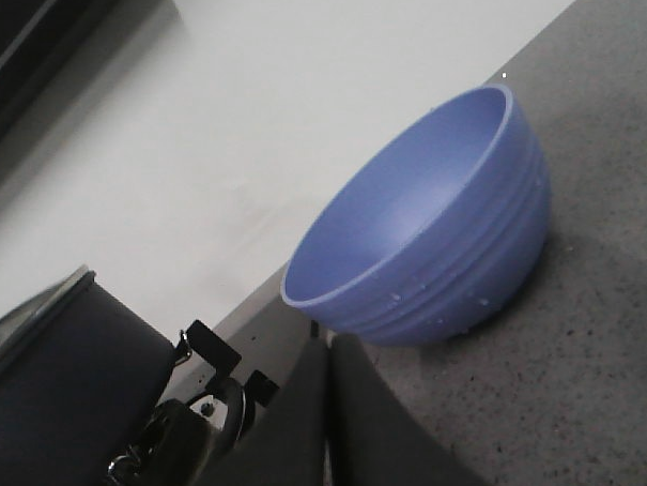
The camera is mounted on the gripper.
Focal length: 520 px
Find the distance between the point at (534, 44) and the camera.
508 millimeters
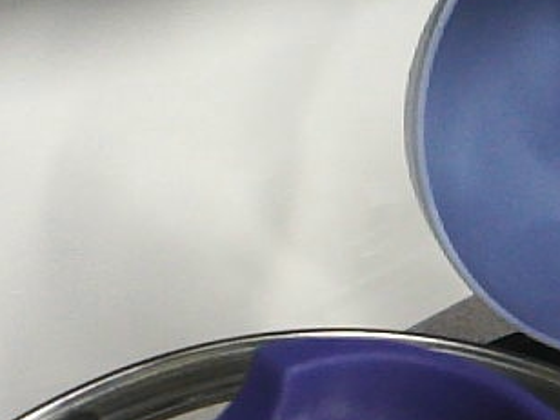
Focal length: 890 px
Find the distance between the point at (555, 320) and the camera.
277 millimeters
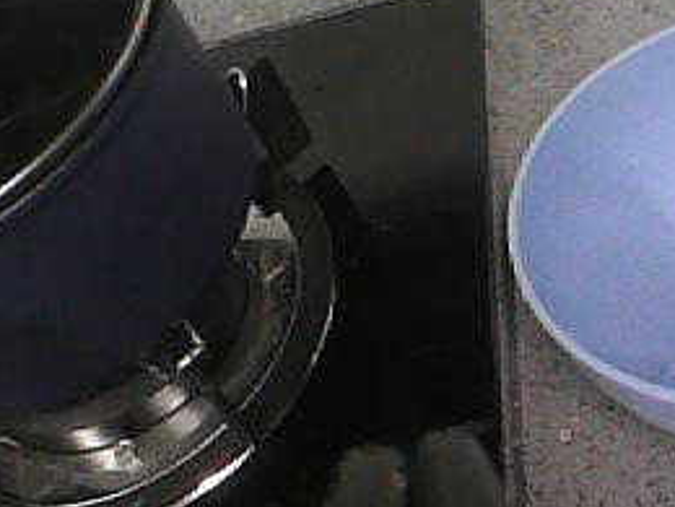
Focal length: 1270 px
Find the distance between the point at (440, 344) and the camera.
453 millimeters
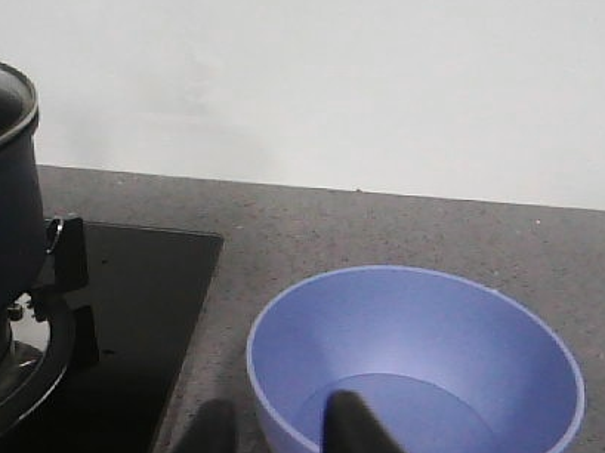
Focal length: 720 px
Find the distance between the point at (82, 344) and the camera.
425 millimeters
